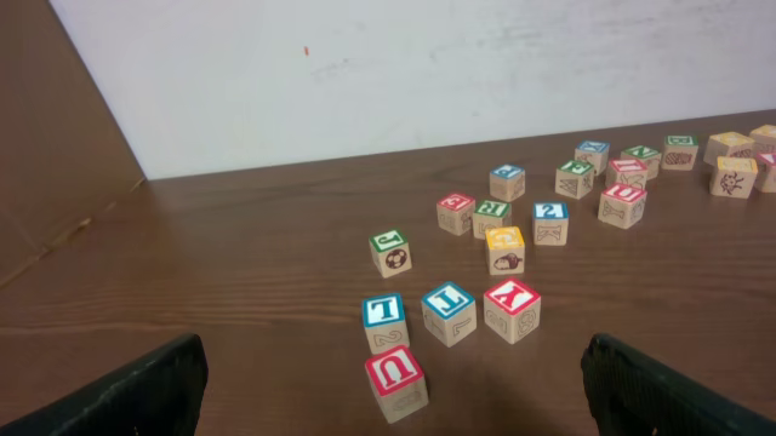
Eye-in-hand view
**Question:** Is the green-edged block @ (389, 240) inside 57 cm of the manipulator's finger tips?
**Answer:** yes

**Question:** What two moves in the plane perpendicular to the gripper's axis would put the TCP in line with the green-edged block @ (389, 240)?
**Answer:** left: 0.1 cm / down: 10.9 cm

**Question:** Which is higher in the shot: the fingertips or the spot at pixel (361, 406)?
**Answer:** the fingertips

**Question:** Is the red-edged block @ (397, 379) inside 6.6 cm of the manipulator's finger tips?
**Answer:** no

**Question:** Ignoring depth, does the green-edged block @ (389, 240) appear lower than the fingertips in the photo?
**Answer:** no

